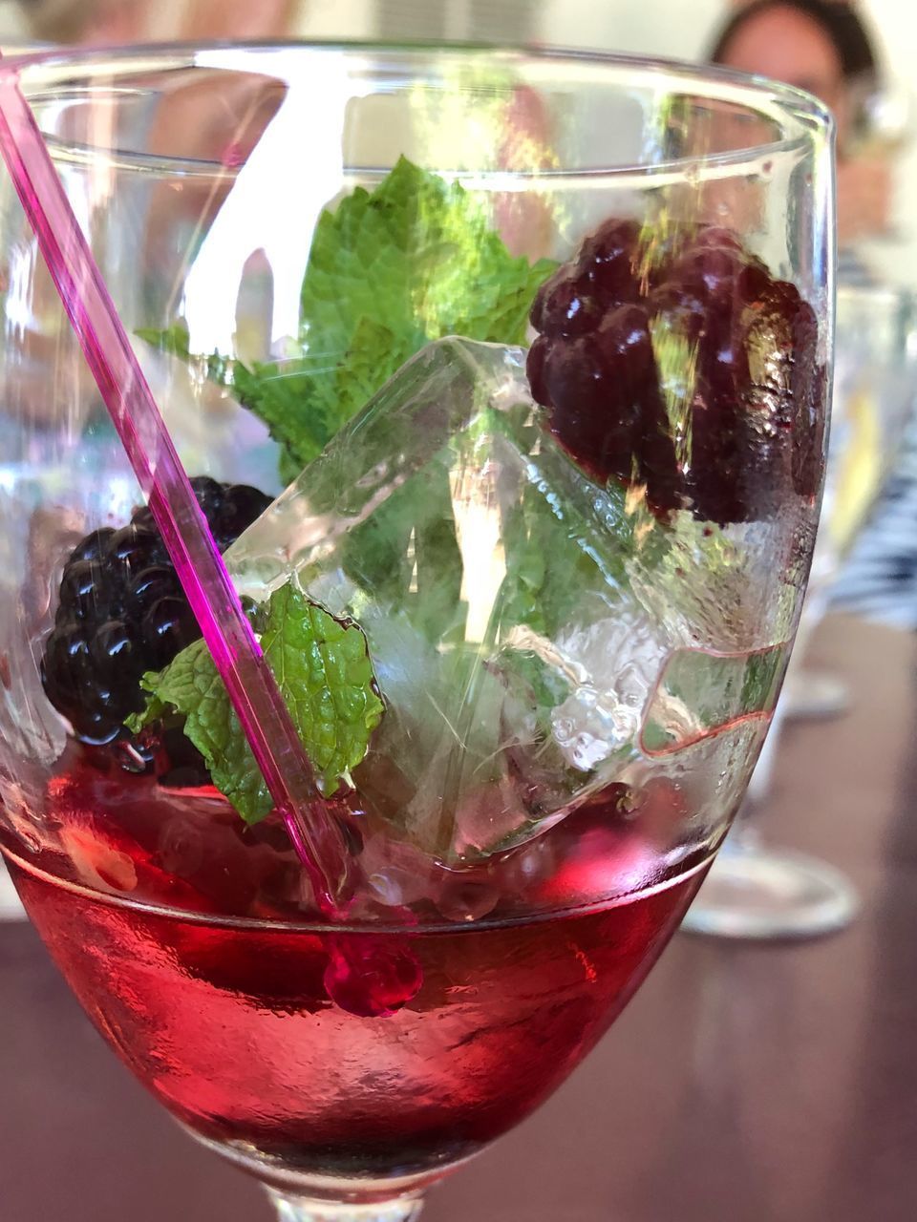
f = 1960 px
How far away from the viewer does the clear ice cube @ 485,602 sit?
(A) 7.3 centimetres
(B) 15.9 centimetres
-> (B) 15.9 centimetres
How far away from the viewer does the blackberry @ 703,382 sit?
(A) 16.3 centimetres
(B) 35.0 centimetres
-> (A) 16.3 centimetres
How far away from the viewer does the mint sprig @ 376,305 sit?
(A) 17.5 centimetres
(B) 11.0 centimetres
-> (A) 17.5 centimetres
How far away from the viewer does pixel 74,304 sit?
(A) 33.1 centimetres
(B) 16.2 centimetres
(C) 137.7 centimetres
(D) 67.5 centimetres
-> (B) 16.2 centimetres
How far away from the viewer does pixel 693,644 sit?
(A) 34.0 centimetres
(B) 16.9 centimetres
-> (B) 16.9 centimetres
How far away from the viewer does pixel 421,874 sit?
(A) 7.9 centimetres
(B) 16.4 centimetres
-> (B) 16.4 centimetres
